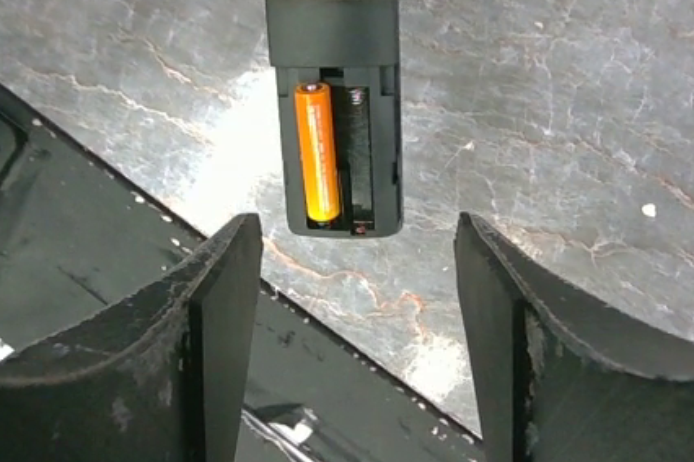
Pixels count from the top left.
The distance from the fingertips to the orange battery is 4.6 centimeters.
